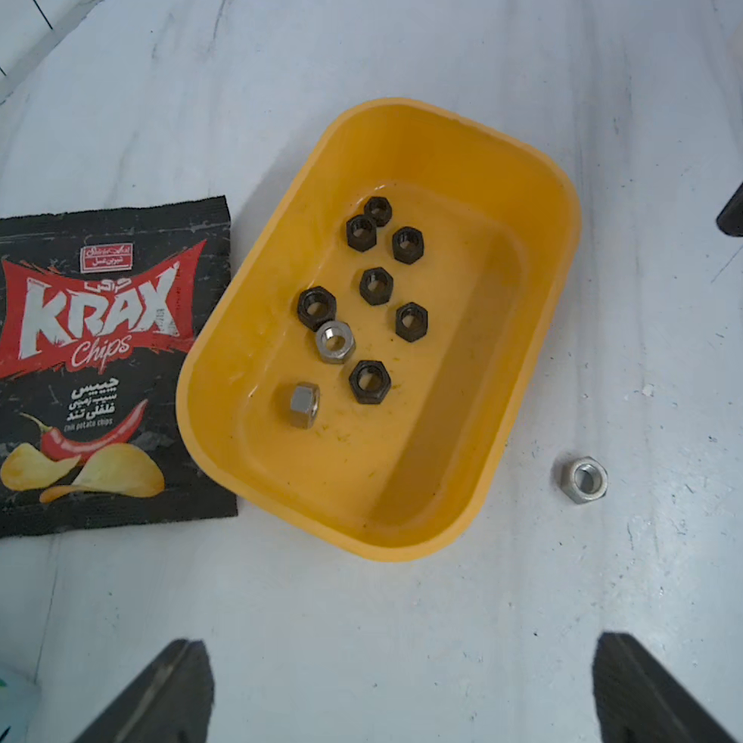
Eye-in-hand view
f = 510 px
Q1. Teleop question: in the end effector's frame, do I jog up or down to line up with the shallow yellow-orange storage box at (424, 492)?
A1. down

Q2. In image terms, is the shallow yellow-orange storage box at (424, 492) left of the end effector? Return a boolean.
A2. false

